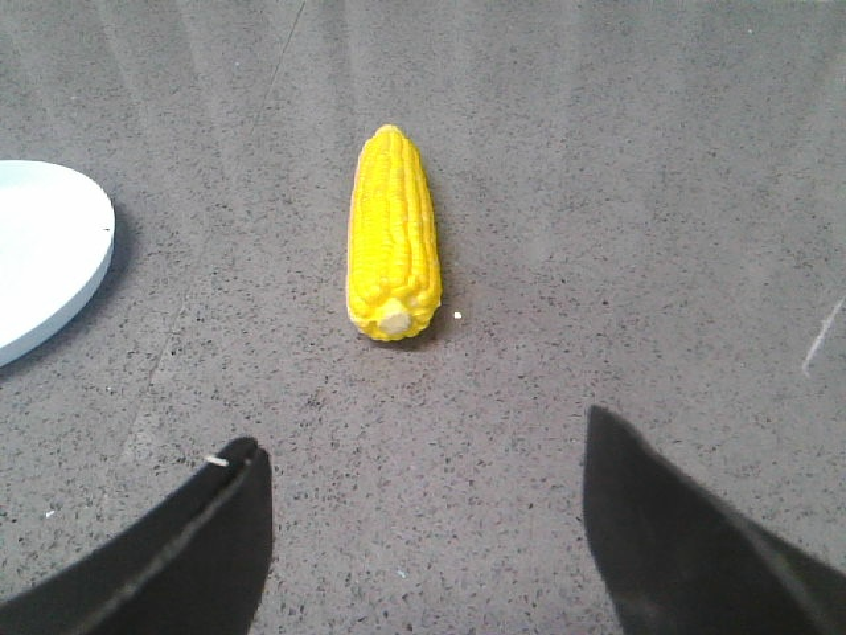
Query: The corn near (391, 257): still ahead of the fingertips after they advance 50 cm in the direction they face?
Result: no
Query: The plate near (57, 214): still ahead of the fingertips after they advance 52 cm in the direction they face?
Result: no
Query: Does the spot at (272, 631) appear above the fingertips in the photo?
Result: No.
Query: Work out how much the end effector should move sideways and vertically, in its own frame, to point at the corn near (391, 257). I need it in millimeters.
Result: Go 18 mm left and 21 mm down.
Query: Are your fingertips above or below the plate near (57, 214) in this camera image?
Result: The fingertips appear below the plate near (57, 214) in the camera image.
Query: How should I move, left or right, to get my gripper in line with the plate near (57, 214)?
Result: Easy: left.
